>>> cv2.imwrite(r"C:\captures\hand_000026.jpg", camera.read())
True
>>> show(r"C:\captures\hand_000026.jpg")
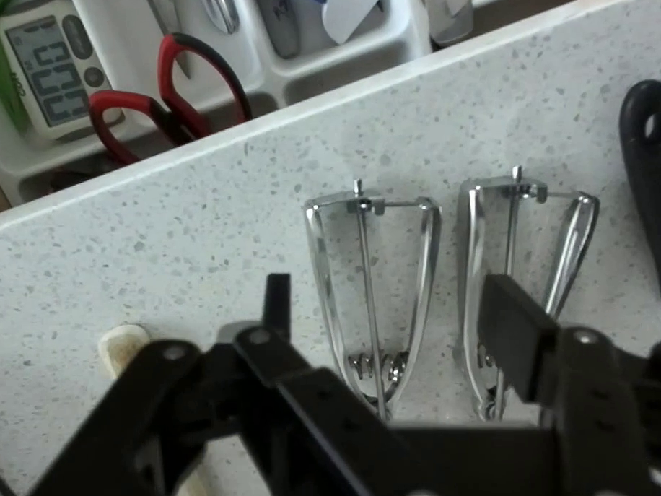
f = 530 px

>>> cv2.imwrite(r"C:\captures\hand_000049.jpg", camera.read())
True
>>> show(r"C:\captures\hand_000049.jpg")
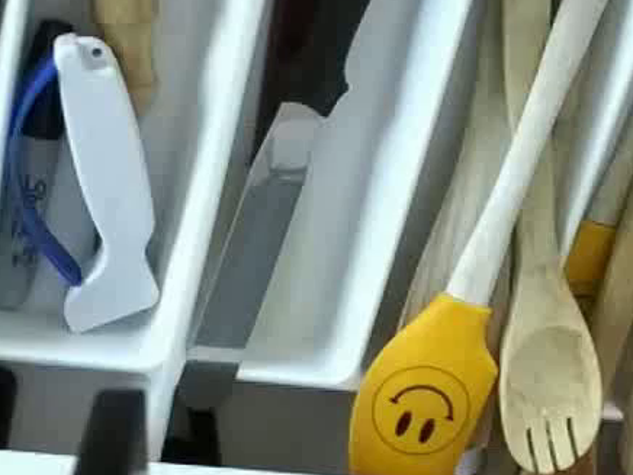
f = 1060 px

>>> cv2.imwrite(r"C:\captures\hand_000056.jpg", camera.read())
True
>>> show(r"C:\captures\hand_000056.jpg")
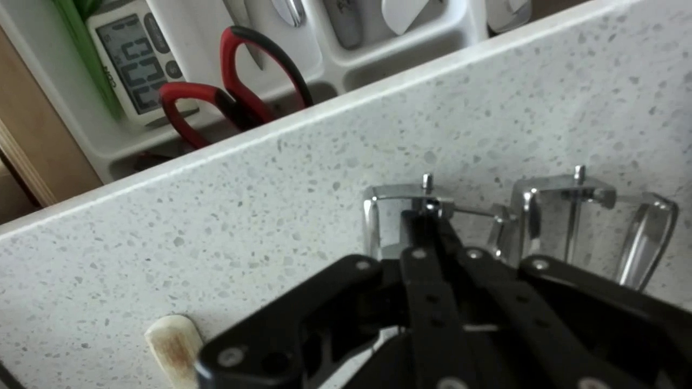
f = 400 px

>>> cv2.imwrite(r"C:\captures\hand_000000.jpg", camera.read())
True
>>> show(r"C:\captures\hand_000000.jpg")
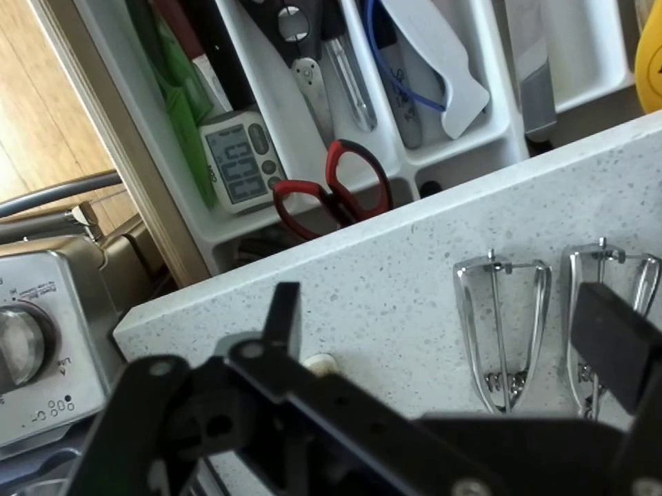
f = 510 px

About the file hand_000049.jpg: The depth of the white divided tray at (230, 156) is 48 cm.
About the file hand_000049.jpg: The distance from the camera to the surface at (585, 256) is 58 cm.
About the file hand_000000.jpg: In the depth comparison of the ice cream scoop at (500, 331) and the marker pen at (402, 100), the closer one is the ice cream scoop.
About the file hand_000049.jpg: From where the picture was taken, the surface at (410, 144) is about 51 cm away.
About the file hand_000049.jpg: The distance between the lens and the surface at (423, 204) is 54 cm.
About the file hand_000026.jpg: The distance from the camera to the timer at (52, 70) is 34 cm.
